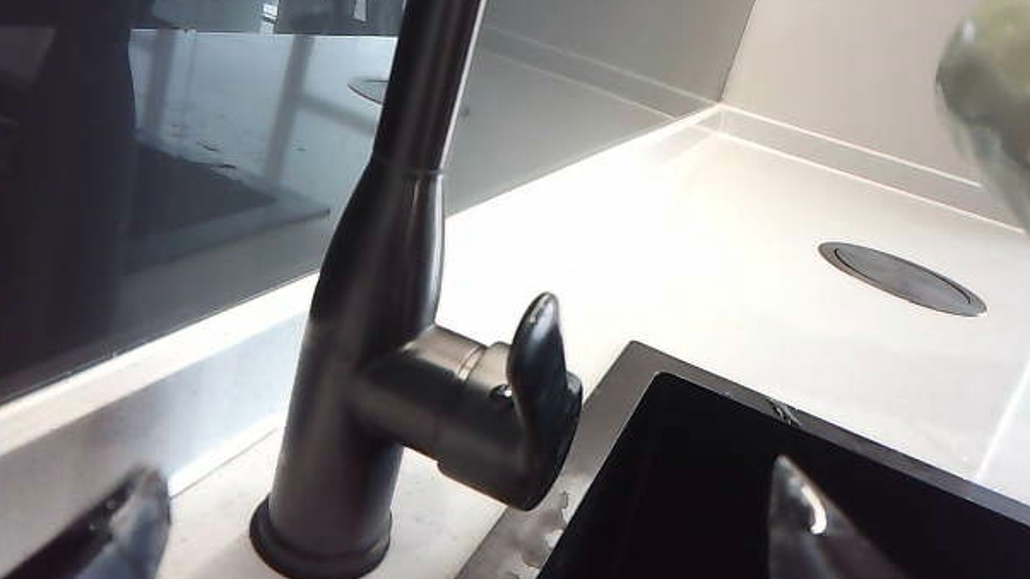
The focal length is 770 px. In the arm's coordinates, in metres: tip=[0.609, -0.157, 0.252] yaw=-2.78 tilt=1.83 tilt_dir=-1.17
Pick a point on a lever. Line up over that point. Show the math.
Lever: pixel (536, 377)
Going straight down, the gripper lands: below the image
Offset right in the image ≈ 0.013 m
Offset up in the image ≈ 0.080 m
Image right, in the arm's axes = (cos(yaw), sin(yaw)) = (cos(-2.78), sin(-2.78)) = (-0.935, -0.354)
Image up, in the arm's axes = (-sin(yaw), cos(yaw)) = (0.354, -0.935)
Move = offset right × image right + offset up × image up = 0.013 × (-0.935, -0.354) + 0.080 × (0.354, -0.935) = (0.016, -0.079) m
New position = tip + move = (0.609, -0.157) + (0.016, -0.079) = (0.625, -0.236) m
Length of the move = √(0.016² + (-0.079)²) = 0.081 m
Lined up to begin with (within 0.02 m)? 0.081 ≥ 0.02, so no
